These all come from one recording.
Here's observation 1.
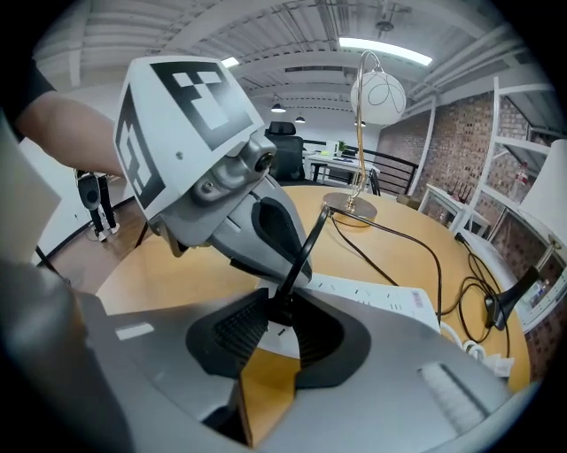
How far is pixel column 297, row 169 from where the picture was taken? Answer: about 158.9 cm
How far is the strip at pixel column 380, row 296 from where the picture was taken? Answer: about 12.1 cm
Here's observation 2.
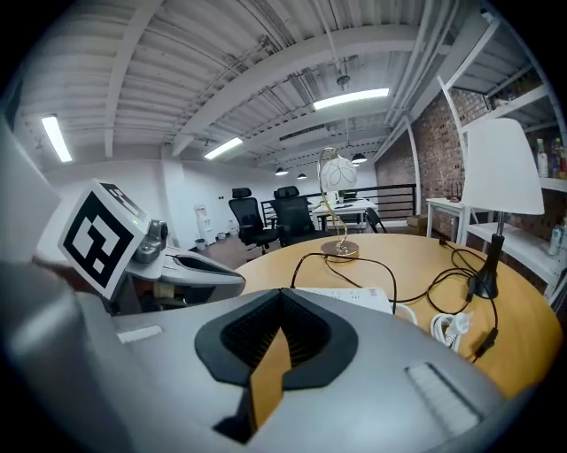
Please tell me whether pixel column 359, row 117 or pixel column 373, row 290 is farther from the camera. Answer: pixel column 359, row 117
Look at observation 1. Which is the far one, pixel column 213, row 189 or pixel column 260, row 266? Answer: pixel column 260, row 266
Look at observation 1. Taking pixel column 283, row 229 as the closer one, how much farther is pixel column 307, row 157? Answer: about 128.2 cm
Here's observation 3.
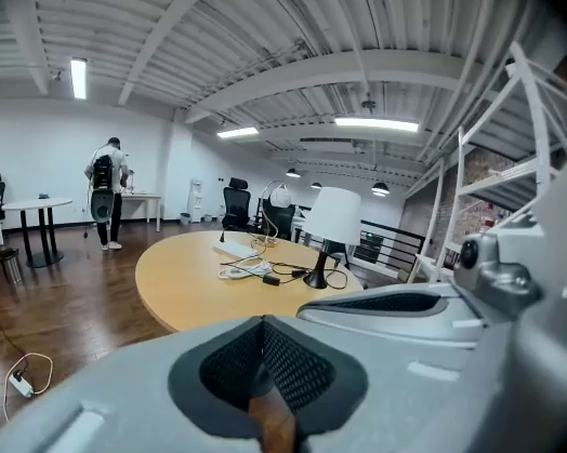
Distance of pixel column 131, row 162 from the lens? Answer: about 260.6 cm
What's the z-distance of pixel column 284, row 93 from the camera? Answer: about 259.4 cm
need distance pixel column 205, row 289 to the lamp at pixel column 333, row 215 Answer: about 46.2 cm
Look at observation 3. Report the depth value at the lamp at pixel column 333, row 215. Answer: about 51.7 cm
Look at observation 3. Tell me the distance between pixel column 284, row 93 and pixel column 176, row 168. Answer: about 300.0 cm
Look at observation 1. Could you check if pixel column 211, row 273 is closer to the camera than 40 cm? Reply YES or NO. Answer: YES
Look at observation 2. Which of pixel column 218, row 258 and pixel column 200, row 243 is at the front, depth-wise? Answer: pixel column 218, row 258
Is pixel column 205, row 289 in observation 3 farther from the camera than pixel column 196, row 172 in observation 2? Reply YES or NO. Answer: NO
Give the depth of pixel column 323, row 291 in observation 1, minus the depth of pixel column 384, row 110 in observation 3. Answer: -225.0 cm
